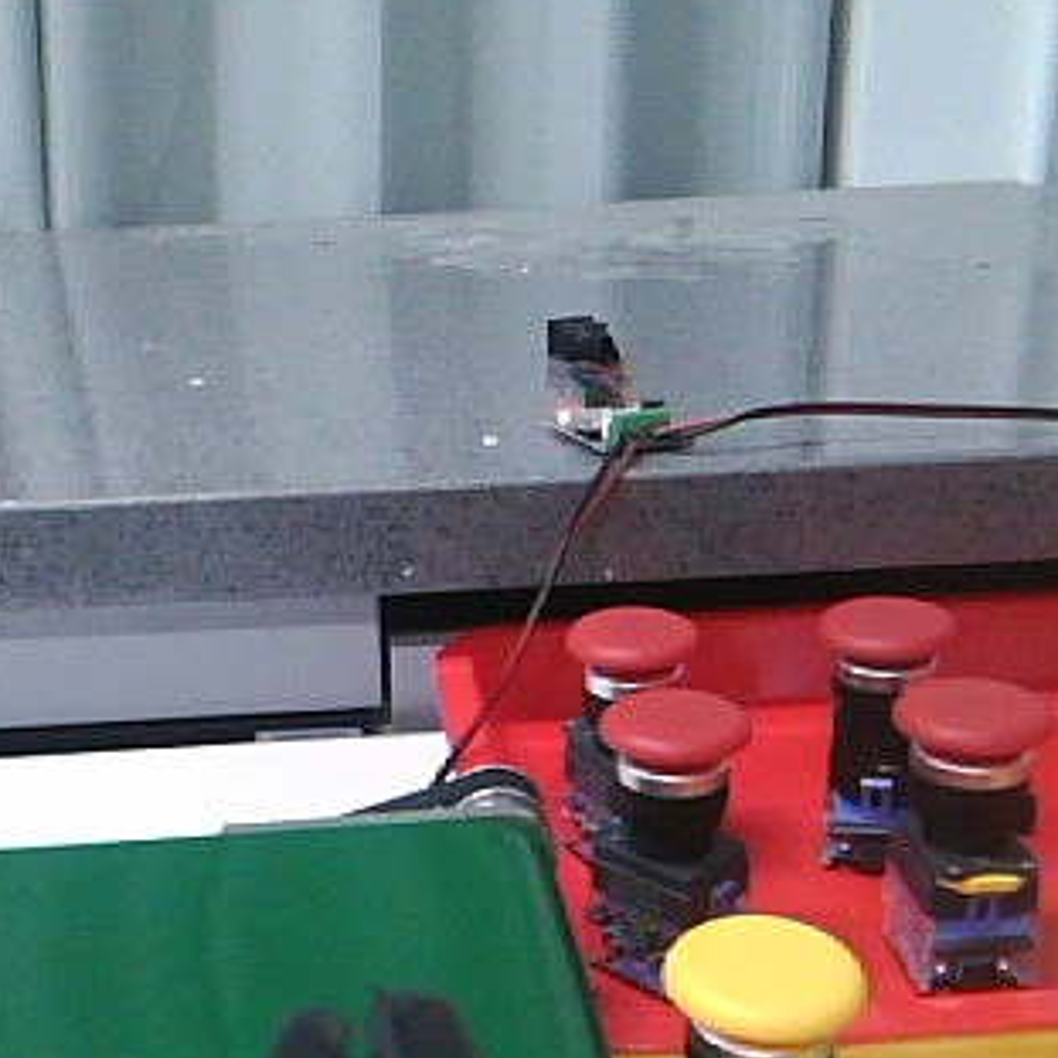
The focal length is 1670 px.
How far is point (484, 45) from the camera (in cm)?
117.2
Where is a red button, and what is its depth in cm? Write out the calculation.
Location: (671, 733)
Edge pixels: (600, 731), (750, 731)
Size in the image = 750 - 600 = 150 px
True size ≈ 3.7 cm
Distance = focal length × true size / size in the image = 1670 × 3.7 / 150 = 41.2 cm
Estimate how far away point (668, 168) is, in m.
1.198
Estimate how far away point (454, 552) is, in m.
0.565
